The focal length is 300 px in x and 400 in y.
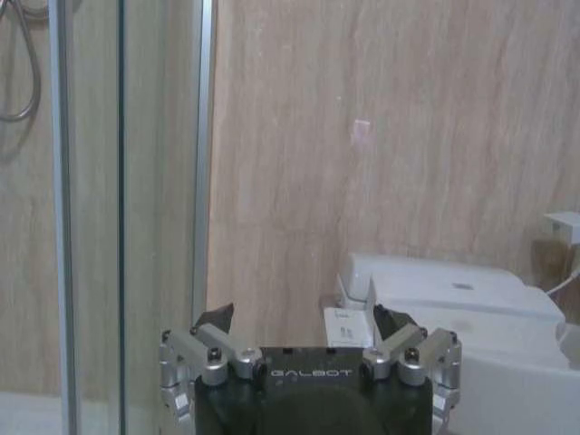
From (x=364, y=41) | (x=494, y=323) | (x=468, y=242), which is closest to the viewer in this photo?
(x=494, y=323)

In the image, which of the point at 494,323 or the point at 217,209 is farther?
the point at 217,209

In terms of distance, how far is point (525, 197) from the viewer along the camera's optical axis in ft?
2.72

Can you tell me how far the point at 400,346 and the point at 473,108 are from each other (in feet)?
2.74

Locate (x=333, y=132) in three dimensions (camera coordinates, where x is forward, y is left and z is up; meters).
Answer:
(0.792, -0.106, 0.184)

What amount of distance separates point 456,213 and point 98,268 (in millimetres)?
854

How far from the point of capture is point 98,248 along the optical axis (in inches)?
16.30

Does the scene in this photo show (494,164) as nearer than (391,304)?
No

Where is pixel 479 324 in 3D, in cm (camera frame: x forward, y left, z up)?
(52.9, -33.7, -13.8)

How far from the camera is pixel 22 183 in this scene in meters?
0.78

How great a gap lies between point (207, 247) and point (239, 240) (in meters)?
0.09

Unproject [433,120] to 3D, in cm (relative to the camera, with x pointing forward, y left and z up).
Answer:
(79.1, -37.9, 20.9)

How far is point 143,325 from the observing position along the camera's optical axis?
560 millimetres

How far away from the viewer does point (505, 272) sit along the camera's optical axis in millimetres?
724

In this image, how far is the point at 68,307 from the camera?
38.4 centimetres

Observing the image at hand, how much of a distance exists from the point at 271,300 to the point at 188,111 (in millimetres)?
444

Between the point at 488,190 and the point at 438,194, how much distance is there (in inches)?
5.68

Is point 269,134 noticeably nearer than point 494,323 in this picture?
No

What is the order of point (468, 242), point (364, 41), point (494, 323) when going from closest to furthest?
point (494, 323)
point (364, 41)
point (468, 242)

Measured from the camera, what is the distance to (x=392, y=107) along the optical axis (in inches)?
30.82

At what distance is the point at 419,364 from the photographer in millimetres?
124

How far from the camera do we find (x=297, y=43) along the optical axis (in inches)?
30.45

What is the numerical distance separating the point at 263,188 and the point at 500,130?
0.67 meters
